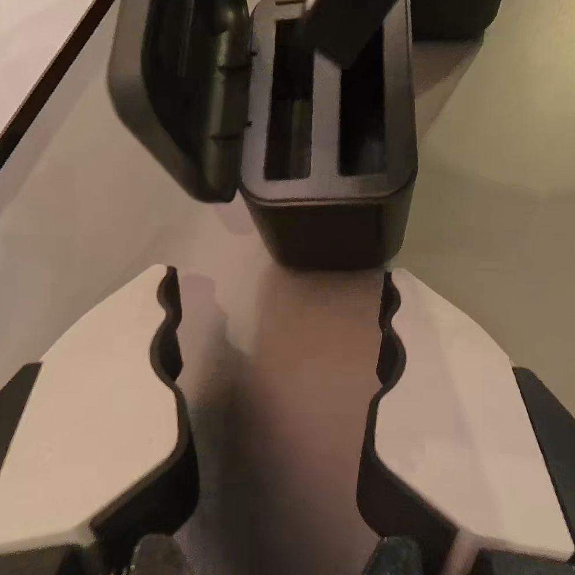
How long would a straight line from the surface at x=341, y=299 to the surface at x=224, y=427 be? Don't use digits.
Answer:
Fifty-nine millimetres.
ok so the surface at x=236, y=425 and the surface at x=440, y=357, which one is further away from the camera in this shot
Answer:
The surface at x=236, y=425.
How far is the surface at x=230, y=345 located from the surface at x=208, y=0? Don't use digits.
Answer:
One hundred seven millimetres.
